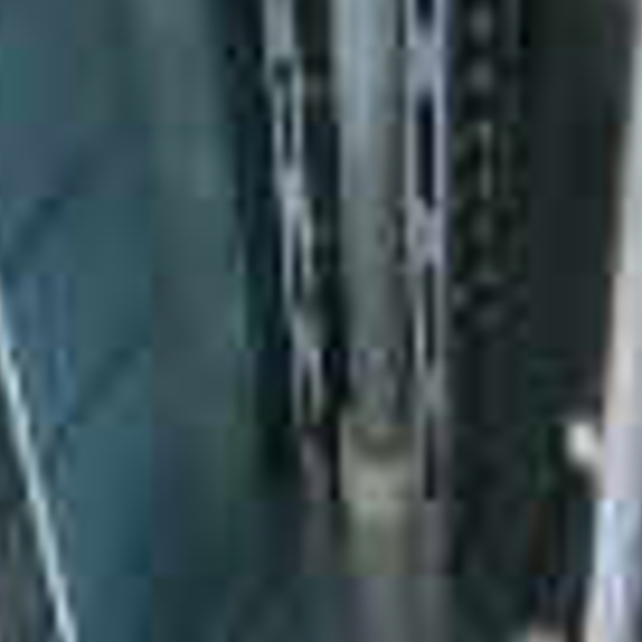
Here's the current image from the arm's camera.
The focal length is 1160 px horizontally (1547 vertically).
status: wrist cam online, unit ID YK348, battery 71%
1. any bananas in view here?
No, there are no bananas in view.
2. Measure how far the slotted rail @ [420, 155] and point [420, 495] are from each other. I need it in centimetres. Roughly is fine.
approx. 5 cm
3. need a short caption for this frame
Pale vertical pipe between two slotted metal rails
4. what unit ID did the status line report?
The reported unit ID is YK348.
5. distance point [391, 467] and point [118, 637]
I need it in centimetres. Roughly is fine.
approx. 6 cm
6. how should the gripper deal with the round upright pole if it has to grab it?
Close gently around the smooth shaft from the front, keeping the fingers clear of the metal strips on both sides.
